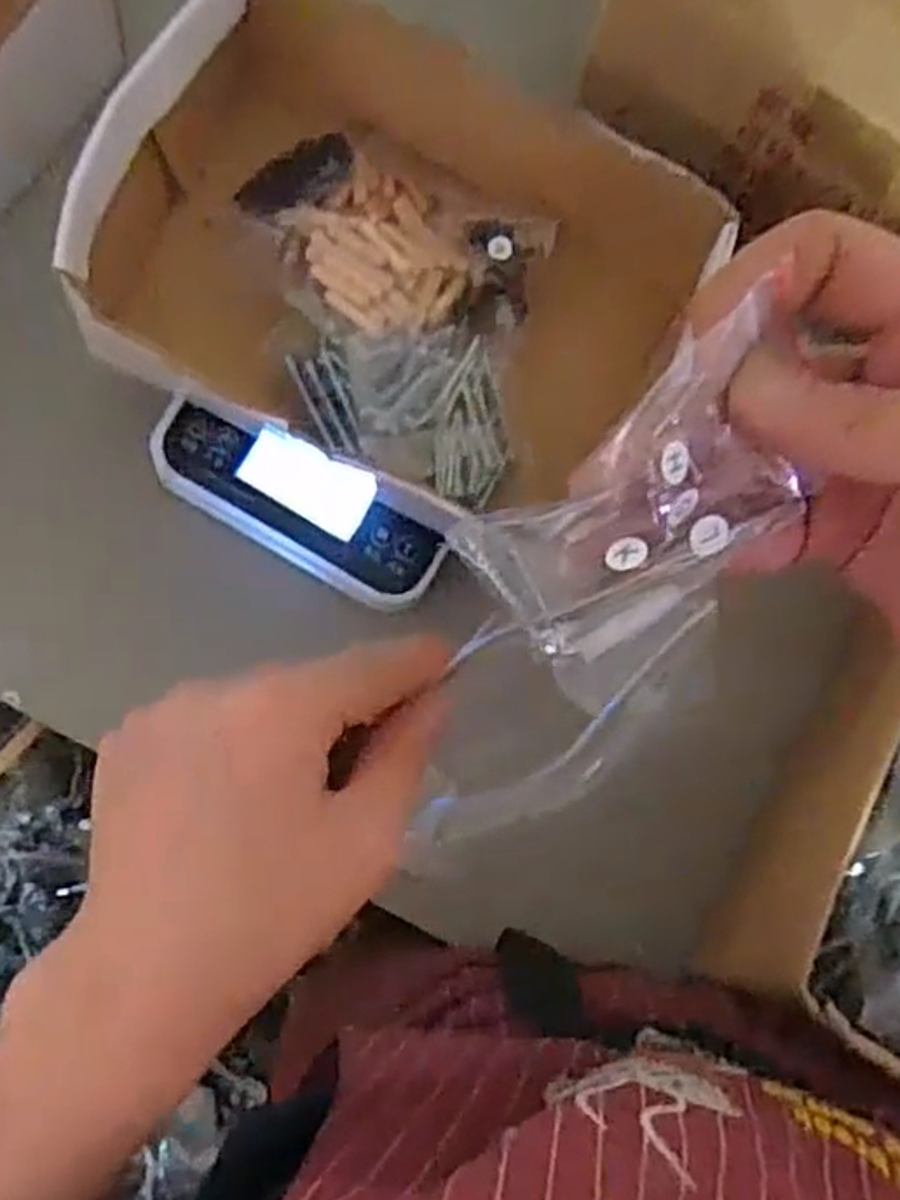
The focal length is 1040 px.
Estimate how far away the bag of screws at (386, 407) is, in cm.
45.4
